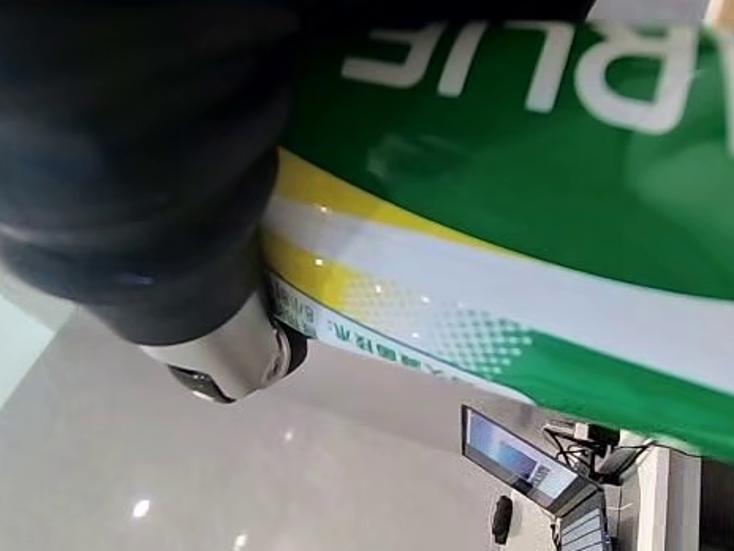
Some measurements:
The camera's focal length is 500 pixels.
Please tell me the depth of the spot at pixel (674, 463) as seen from the camera. (in centimetres)
~64.0 centimeters.
Give an estimate of the distance between the spot at pixel (674, 463) and the spot at pixel (174, 244). (in centimetres)
~75.8 centimeters.
Given the spot at pixel (529, 515) and the spot at pixel (236, 243), return the one farther from the camera.
The spot at pixel (529, 515).
Let me check the distance from the spot at pixel (236, 243) to the spot at pixel (701, 214). (in centimetres)
~6.3 centimeters.
what is distance of the spot at pixel (174, 244) to the camera
(in centimetres)
~6.6 centimeters.
What's the camera's distance to the spot at pixel (503, 380), in centimetres?
~8.4 centimeters.
